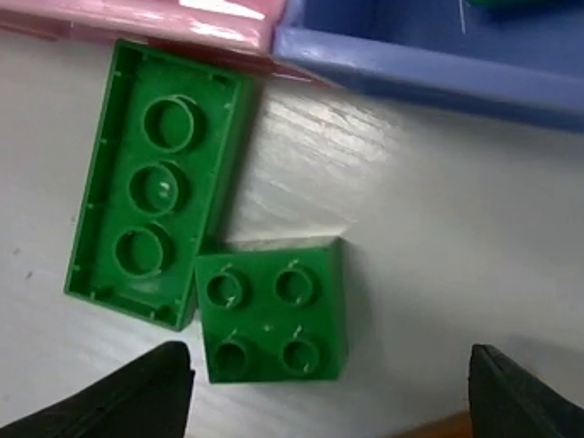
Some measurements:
**Does a leftward nudge carry the dark green lego at (177, 116) toward the centre or away from the centre of the image?**
away from the centre

**Sorting the image centre and the dark green lego at (177, 116) by x descending, which comes first, the centre or the object?**
the centre

